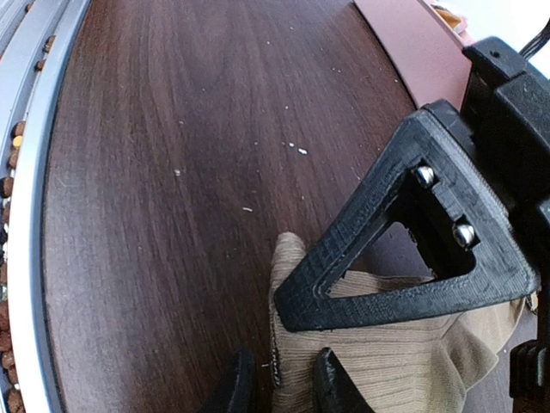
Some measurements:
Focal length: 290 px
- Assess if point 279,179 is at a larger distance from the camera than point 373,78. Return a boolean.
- False
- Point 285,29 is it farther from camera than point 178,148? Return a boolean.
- True
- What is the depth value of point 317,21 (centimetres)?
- 25.8 cm.
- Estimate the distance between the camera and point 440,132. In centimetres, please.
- 7.8 cm.
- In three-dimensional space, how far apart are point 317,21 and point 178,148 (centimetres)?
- 22.7 cm.
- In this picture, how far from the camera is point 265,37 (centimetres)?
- 19.9 cm.
